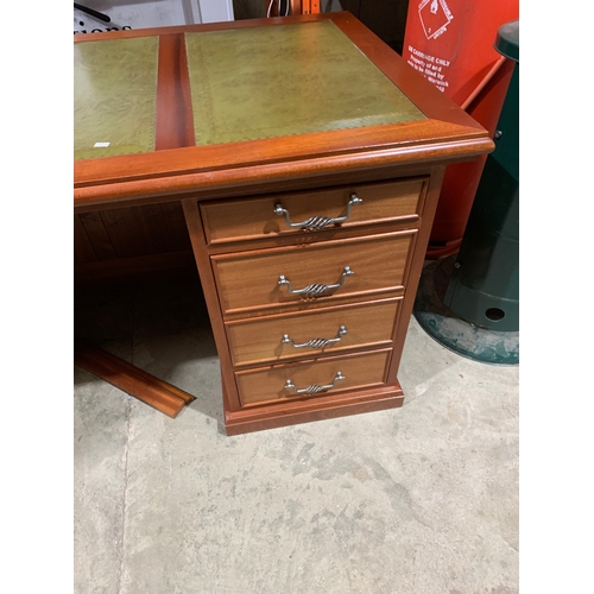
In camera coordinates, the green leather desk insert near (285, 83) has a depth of 47.1 in.
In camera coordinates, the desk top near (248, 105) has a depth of 44.5 in.
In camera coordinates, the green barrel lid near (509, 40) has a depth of 50.2 in.
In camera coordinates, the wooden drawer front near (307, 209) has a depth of 43.0 in.
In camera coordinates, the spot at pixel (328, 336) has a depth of 52.3 in.
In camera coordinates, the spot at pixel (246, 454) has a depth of 57.6 in.
